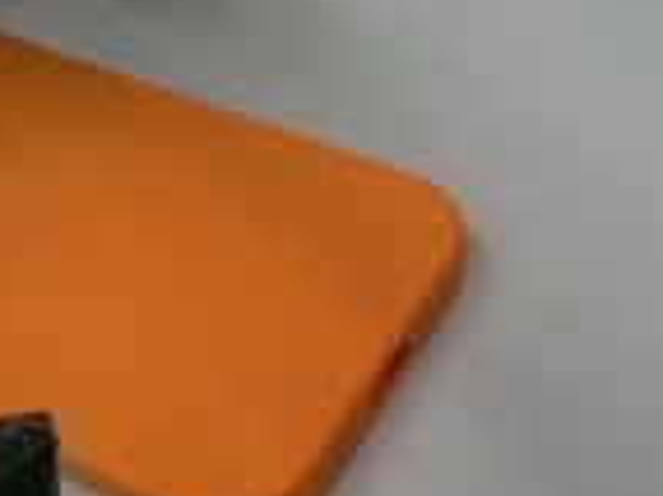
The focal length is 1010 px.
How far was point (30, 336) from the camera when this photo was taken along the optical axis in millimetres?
167

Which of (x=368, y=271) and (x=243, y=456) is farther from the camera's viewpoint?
(x=368, y=271)

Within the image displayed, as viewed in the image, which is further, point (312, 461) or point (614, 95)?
point (614, 95)

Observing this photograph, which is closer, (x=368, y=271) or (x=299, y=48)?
(x=368, y=271)

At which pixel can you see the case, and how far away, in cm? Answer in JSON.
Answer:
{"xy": [95, 280], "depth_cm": 17.4}

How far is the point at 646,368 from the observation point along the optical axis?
16.3 centimetres

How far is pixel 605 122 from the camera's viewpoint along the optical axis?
8.05 inches

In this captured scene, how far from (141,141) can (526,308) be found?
0.256 ft

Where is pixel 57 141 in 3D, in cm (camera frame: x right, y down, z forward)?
(-5.0, -1.9, 19.9)

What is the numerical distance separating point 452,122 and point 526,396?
6.9 centimetres

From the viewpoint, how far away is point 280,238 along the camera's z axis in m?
0.18

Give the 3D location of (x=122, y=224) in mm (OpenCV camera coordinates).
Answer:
(-35, -3, 182)

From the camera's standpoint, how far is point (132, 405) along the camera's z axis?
0.512ft

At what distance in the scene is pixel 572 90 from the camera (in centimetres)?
21.2

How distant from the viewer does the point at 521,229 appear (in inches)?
7.36

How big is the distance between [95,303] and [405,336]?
0.168 ft

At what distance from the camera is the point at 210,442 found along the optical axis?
15.0 cm

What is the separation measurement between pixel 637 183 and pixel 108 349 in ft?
0.34
